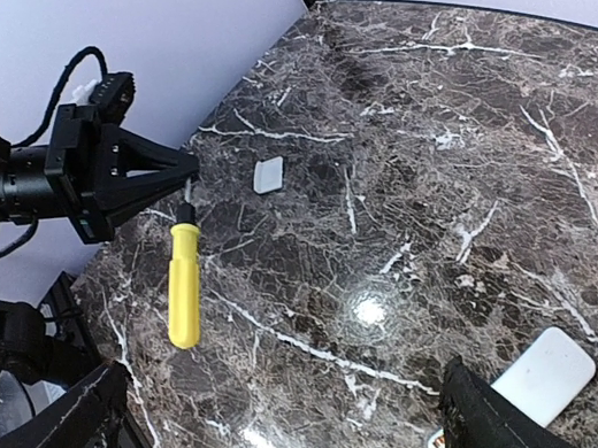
[request] Looking at the picture, what's the actual width of the yellow handle? Reply in plain English.
[reply] About 0.7 inches, judging by the image.
